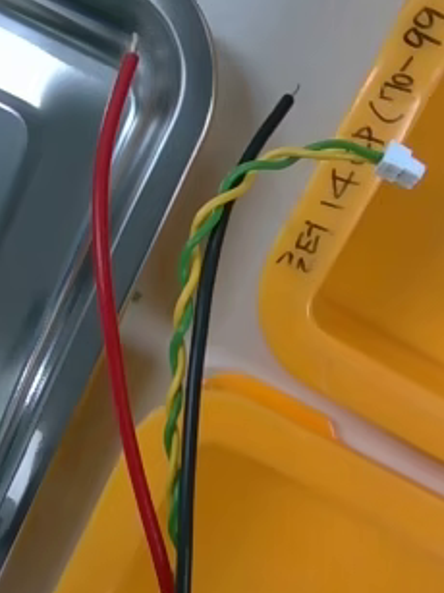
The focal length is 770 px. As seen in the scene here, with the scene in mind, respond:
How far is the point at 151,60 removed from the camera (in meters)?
0.26

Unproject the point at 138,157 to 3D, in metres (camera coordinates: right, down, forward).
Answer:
(-0.028, -0.045, 0.262)

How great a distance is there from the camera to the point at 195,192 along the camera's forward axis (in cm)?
27.1

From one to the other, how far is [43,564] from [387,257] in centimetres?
17.4

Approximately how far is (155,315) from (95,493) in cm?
7.2

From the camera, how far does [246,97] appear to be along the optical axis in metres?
0.27

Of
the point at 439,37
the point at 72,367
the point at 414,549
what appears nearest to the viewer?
the point at 439,37

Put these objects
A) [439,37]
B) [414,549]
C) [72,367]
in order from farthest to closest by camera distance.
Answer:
[414,549]
[72,367]
[439,37]

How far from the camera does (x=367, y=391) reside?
0.20m

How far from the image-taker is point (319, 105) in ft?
0.87

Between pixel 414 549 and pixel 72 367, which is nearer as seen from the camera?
pixel 72 367

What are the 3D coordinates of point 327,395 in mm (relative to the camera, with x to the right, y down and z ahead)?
(28, 27, 206)

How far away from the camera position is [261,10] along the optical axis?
0.27 metres

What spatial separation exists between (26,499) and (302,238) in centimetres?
13.3

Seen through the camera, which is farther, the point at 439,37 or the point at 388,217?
the point at 388,217

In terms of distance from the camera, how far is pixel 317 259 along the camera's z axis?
20.2cm

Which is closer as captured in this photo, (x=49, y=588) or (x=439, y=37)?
(x=439, y=37)

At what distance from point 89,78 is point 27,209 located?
49 mm

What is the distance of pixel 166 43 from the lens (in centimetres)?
24.1

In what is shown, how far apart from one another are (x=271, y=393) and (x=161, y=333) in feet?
0.15

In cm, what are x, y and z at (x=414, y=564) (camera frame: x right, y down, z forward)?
(7.1, 9.9, 27.3)

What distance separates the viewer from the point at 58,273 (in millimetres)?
275

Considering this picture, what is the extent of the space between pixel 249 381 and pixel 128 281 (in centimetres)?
6.0
